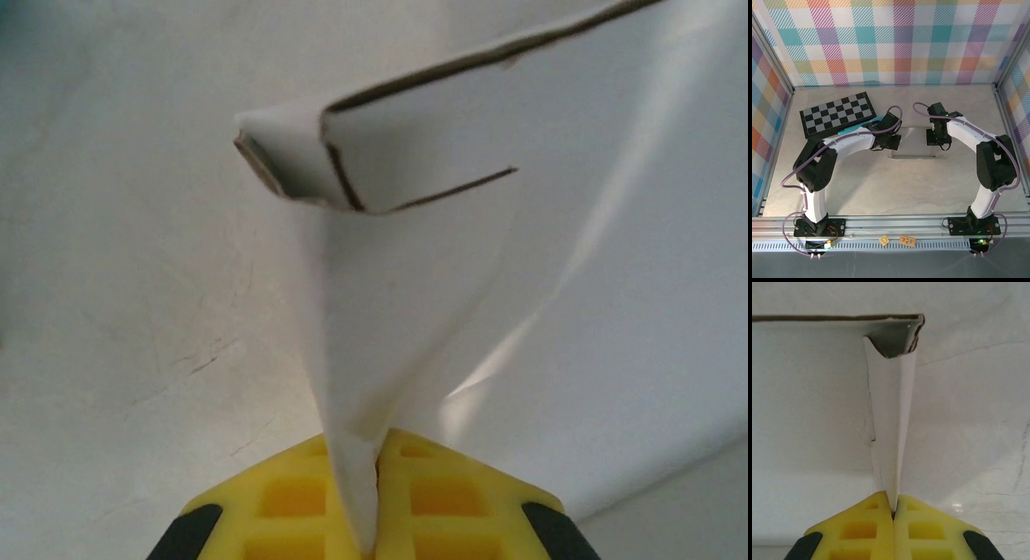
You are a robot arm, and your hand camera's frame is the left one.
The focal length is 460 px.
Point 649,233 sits 153 millimeters from the camera.
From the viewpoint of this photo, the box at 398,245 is 135 millimeters away.
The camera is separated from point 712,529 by 156 millimeters.
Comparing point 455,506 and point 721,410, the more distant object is point 721,410.
